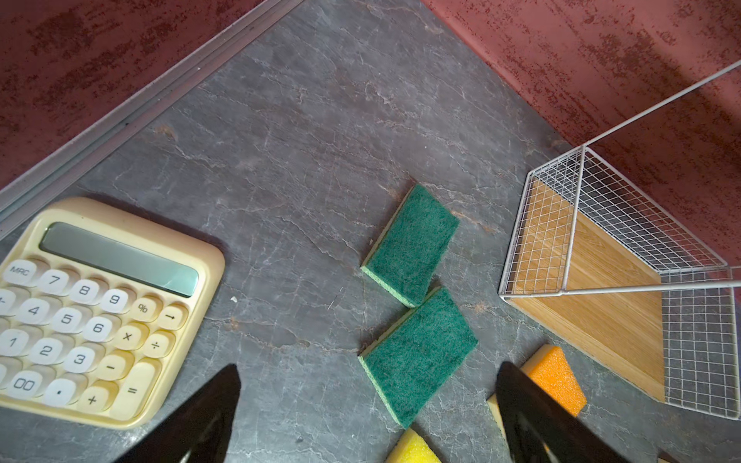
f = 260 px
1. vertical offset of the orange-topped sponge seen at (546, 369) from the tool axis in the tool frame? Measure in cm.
down: 18.6 centimeters
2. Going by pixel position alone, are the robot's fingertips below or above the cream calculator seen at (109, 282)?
below
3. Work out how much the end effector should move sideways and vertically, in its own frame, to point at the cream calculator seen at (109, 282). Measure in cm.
left: 18.7 centimeters; down: 3.0 centimeters
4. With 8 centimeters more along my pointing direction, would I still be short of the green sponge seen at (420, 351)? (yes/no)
yes
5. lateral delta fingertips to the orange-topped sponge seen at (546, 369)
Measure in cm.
right: 21.3 centimeters
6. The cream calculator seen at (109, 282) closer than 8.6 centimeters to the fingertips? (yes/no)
no
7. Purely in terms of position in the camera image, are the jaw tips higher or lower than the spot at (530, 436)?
higher
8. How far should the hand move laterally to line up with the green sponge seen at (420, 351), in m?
right: 0.056 meters
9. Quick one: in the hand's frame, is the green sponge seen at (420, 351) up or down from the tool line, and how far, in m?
down: 0.133 meters
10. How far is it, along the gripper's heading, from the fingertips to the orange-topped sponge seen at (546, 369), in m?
0.141 meters
